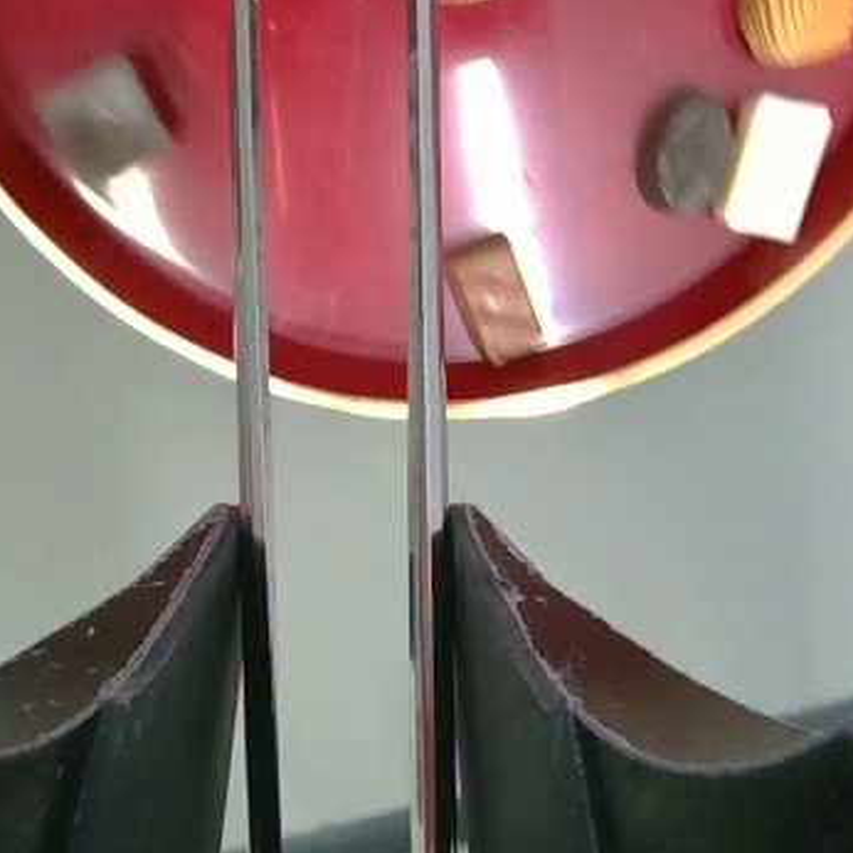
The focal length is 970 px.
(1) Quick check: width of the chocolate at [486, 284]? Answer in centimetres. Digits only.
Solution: 2.0
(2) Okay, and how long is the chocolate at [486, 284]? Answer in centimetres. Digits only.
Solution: 3.7
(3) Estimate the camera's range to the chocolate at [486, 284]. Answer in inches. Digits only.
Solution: 11.1
